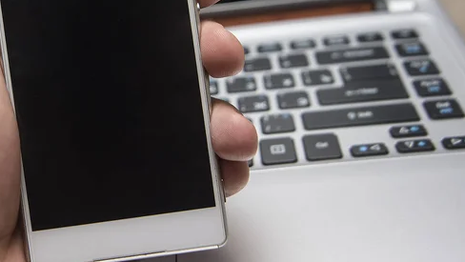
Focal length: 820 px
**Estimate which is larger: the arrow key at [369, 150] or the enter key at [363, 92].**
The enter key.

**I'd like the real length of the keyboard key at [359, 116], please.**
Approximately 2 inches.

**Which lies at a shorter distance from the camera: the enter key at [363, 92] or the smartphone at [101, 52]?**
The smartphone.

